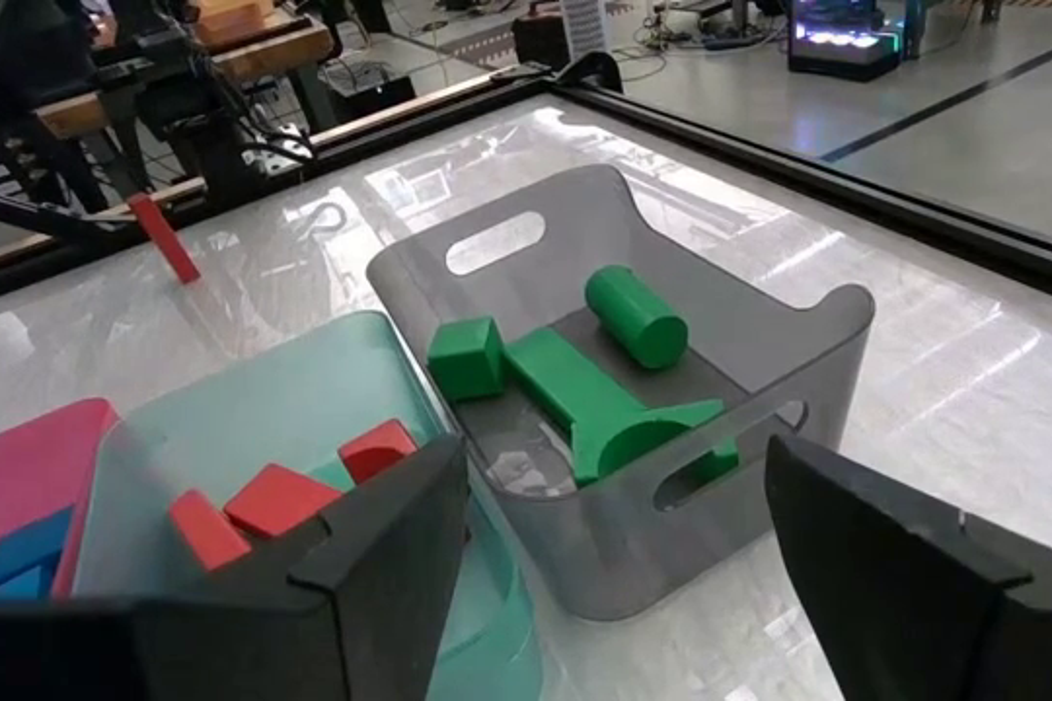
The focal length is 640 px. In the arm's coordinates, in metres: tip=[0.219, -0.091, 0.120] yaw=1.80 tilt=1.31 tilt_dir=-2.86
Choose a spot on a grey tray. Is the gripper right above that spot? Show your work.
Grey tray: at (626, 536)
Going straight down, the gripper lands: below the picture
Error right in the picture: about -0.009 m
Error up in the picture: about 0.043 m
Picture right, in the arm's axes = (cos(yaw), sin(yaw)) = (cos(1.80), sin(1.80)) = (-0.227, 0.974)
Picture up, in the arm's axes = (-sin(yaw), cos(yaw)) = (-0.974, -0.227)
Move = error right * picture right + error up * picture up = -0.009 * (-0.227, 0.974) + 0.043 * (-0.974, -0.227) = (-0.040, -0.019) m
Target = tip + move = (0.219, -0.091) + (-0.040, -0.019) = (0.179, -0.110) m
Length of the move = sqrt((-0.040)^2 + (-0.019)^2) = 0.044 m
Lined up (within 0.02 m)? 0.044 >= 0.02, so no
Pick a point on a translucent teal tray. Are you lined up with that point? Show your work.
Translucent teal tray: at (297, 400)
Going straight down, the gripper lands: below the picture
Error right in the picture: about -0.157 m
Error up in the picture: about 0.146 m
Picture right, in the arm's axes = (cos(yaw), sin(yaw)) = (cos(1.80), sin(1.80)) = (-0.227, 0.974)
Picture up, in the arm's axes = (-sin(yaw), cos(yaw)) = (-0.974, -0.227)
Move = error right * picture right + error up * picture up = -0.157 * (-0.227, 0.974) + 0.146 * (-0.974, -0.227) = (-0.107, -0.186) m
Target = tip + move = (0.219, -0.091) + (-0.107, -0.186) = (0.112, -0.277) m
Length of the move = sqrt((-0.107)^2 + (-0.186)^2) = 0.215 m
Lined up (within 0.02 m)? 0.215 >= 0.02, so no
